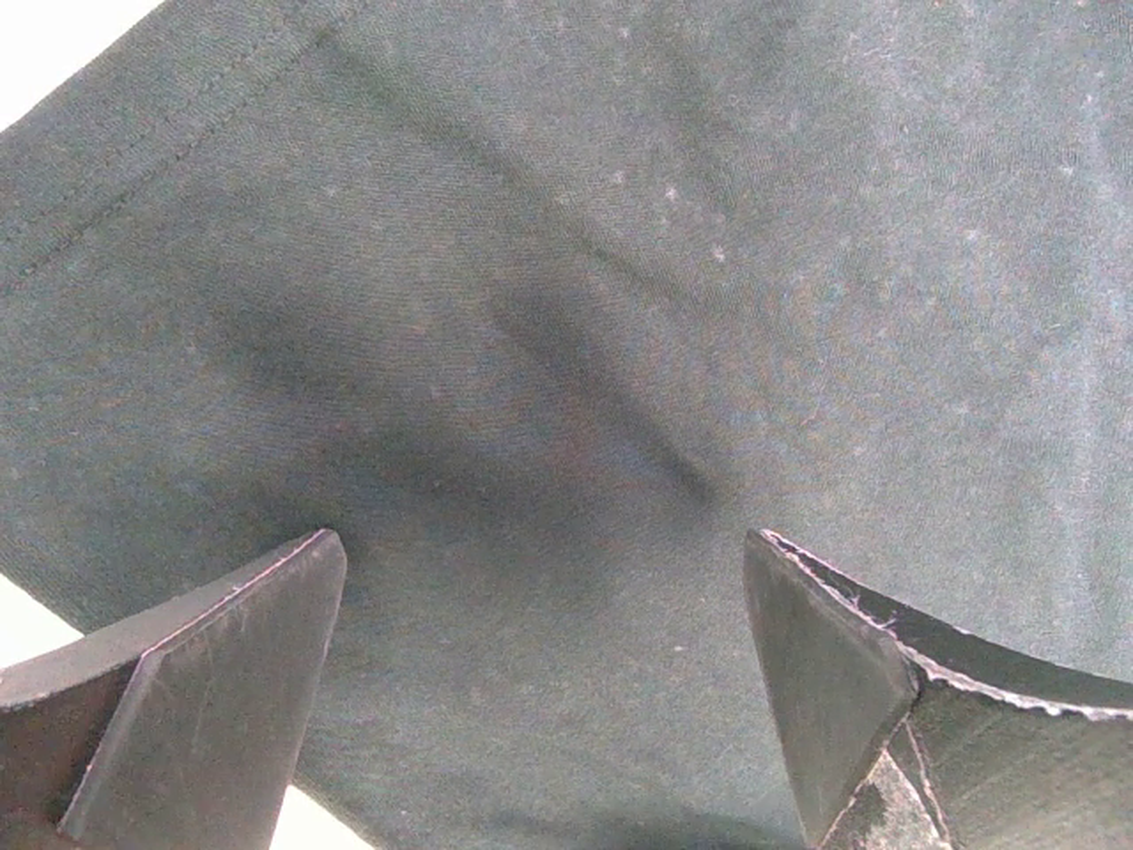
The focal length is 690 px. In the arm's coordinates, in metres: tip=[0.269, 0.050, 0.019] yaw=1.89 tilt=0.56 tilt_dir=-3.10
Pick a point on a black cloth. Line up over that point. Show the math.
Black cloth: pixel (540, 296)
Where the gripper would land: (533, 522)
Offset right in the image ≈ 0.002 m
Offset up in the image ≈ 0.052 m
Image right, in the arm's axes = (cos(yaw), sin(yaw)) = (cos(1.89), sin(1.89)) = (-0.314, 0.949)
Image up, in the arm's axes = (-sin(yaw), cos(yaw)) = (-0.949, -0.314)
Move = offset right × image right + offset up × image up = 0.002 × (-0.314, 0.949) + 0.052 × (-0.949, -0.314) = (-0.050, -0.014) m
New position = tip + move = (0.269, 0.050) + (-0.050, -0.014) = (0.219, 0.036) m
Distance to move = √((-0.050)² + (-0.014)²) = 0.052 m
Already lined up (within 0.02 m)? 0.052 ≥ 0.02, so no
